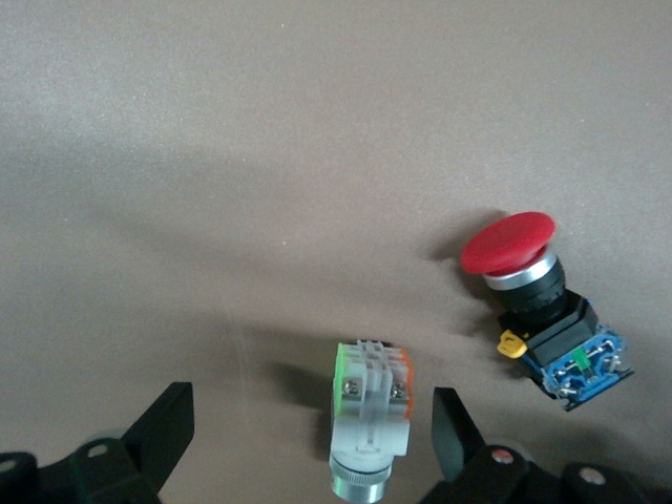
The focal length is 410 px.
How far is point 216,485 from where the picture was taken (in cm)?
19.9

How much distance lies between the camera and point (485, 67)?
0.560 feet

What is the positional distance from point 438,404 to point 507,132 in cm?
11.7

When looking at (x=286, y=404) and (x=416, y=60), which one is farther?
(x=286, y=404)

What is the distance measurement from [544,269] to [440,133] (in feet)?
0.23

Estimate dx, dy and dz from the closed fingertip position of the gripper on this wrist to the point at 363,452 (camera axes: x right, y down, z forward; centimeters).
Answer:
(2.0, 1.6, -0.1)

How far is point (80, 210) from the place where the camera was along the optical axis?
0.18 m

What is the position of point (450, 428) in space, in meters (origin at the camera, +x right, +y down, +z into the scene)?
(0.035, 0.054, 0.126)

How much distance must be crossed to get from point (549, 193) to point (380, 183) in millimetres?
75

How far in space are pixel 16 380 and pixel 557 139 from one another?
0.27 metres

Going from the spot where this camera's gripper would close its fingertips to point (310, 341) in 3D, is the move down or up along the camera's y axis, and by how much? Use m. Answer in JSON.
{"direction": "up", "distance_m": 0.023}

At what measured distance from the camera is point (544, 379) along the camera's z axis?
16.3 cm

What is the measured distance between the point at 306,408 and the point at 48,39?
7.65 inches

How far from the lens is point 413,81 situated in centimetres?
17.1

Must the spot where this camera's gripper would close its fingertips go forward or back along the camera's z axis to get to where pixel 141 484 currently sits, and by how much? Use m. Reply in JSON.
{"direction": "back", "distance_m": 0.080}

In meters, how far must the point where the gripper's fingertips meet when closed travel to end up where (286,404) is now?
0.03

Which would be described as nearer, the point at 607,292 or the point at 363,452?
the point at 363,452

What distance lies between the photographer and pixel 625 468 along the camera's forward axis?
20.3 cm

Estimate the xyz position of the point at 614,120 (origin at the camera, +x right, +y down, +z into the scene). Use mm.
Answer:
(119, -59, 175)

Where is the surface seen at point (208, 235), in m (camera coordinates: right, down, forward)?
(-0.058, -0.009, 0.180)

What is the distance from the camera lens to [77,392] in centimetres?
19.1

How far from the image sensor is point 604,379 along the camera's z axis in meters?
0.16

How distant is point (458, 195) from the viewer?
0.588ft

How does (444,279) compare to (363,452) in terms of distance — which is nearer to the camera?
(363,452)
